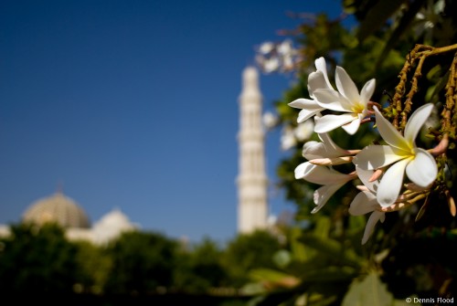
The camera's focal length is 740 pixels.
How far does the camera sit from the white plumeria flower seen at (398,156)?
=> 0.533 meters
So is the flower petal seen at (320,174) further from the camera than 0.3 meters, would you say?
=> Yes
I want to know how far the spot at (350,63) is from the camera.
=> 0.607 meters
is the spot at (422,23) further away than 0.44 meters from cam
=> Yes
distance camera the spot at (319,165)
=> 0.540 meters
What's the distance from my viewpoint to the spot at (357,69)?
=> 0.608 meters
